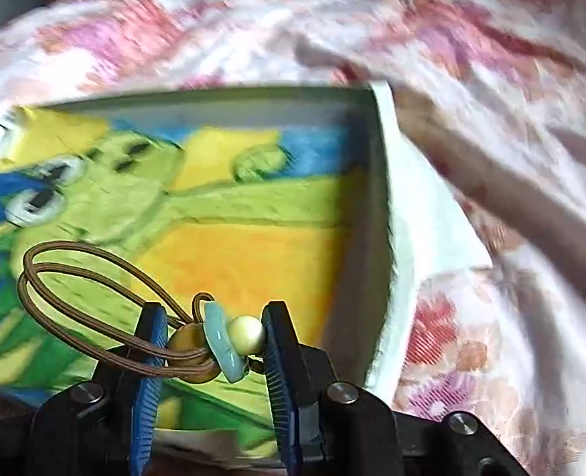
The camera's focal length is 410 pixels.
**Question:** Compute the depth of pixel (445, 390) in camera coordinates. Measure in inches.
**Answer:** The distance from the camera to pixel (445, 390) is 6.1 inches.

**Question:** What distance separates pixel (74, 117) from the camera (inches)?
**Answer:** The camera is separated from pixel (74, 117) by 12.8 inches.

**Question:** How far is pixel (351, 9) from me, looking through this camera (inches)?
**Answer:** The distance from the camera to pixel (351, 9) is 23.7 inches.

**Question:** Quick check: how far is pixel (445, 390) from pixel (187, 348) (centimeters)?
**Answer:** The 3D distance between pixel (445, 390) and pixel (187, 348) comes to 11.0 centimeters.

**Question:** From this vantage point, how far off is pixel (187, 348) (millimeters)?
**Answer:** Measured from the camera, pixel (187, 348) is 102 millimeters away.

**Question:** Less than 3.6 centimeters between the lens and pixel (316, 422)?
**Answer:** no

